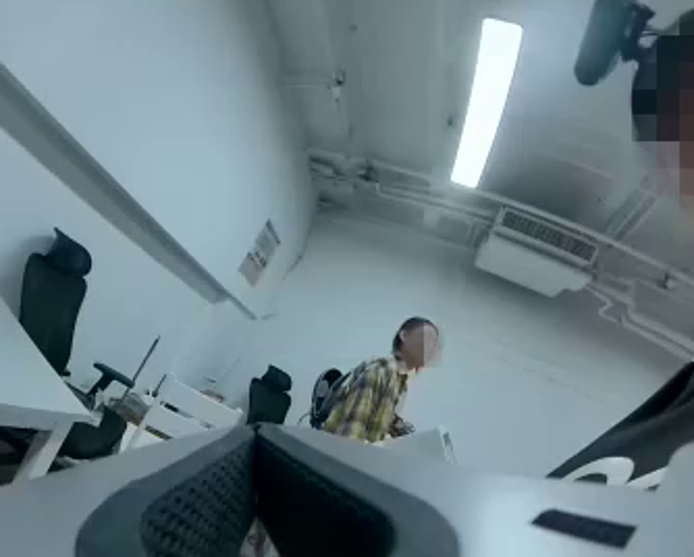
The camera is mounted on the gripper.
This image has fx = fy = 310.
nearer of pixel column 429, row 233 and pixel column 50, row 447: pixel column 50, row 447
distance camera to pixel column 109, row 264: 4 feet
range delta pixel column 312, row 96 minus pixel column 208, row 163: 2 feet
camera range to pixel column 127, row 339: 5 feet
